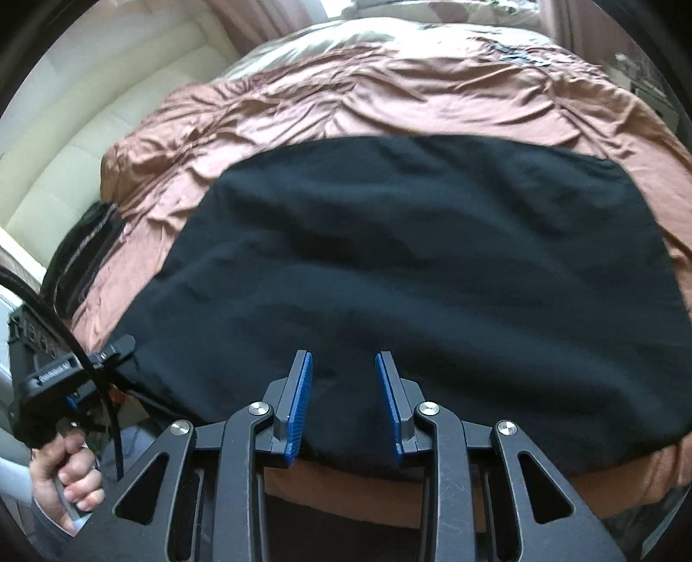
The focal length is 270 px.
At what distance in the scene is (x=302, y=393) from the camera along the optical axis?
3.77 inches

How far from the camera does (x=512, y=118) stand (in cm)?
25.6

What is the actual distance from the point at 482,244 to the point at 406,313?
76 millimetres

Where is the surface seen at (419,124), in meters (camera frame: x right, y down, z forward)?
(0.100, -0.217, 0.302)

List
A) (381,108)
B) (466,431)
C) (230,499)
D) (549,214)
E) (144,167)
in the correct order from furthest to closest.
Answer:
1. (144,167)
2. (381,108)
3. (549,214)
4. (466,431)
5. (230,499)

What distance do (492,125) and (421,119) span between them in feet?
0.320

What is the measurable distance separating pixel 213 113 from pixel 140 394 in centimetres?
85.2

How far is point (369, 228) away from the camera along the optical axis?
0.207 meters

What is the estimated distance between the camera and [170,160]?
556 mm

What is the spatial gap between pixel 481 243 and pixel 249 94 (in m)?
0.884

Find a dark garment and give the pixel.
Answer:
[82, 255]

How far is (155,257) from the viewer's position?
0.333m

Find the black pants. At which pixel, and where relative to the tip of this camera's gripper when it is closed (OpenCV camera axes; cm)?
(411,268), offset (4.7, -5.1, 6.0)

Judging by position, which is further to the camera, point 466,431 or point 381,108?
point 381,108

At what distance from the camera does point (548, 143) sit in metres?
0.220

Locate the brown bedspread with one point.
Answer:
(389,100)

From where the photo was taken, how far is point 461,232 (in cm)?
18.4

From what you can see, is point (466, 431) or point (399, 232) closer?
point (466, 431)

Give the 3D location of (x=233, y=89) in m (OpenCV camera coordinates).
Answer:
(-0.402, -0.729, 0.735)

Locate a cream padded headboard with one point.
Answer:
(87, 121)

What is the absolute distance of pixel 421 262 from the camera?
0.610 feet
